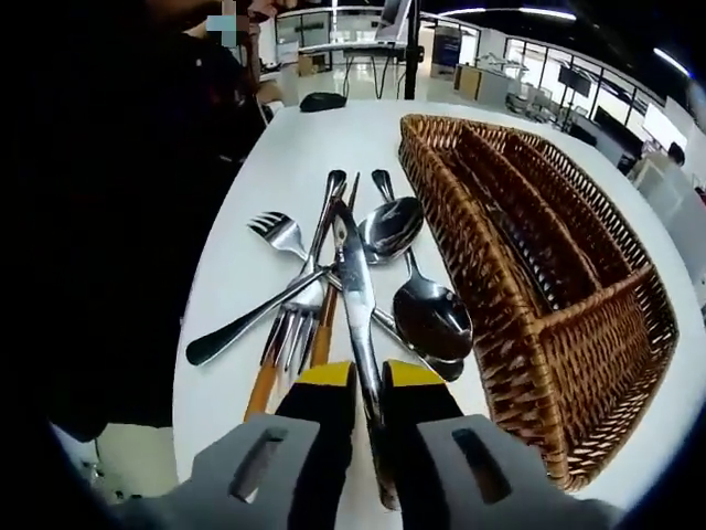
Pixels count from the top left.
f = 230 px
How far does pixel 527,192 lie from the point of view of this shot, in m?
0.160 m
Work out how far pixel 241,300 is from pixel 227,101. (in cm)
89.5 cm
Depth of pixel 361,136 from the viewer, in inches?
12.3 in
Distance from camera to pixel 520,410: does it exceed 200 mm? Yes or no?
No
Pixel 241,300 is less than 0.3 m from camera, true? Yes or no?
Yes
